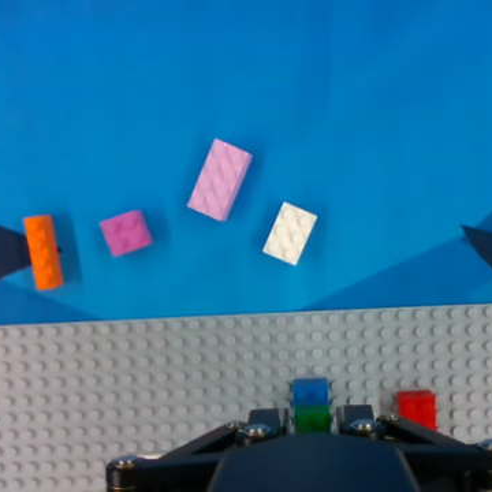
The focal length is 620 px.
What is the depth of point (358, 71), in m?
0.27
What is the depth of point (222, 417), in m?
0.29
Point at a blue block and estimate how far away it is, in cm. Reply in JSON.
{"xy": [309, 388], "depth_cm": 27.8}
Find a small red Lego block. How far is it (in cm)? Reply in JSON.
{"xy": [416, 402], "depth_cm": 28.0}
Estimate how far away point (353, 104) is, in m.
0.28
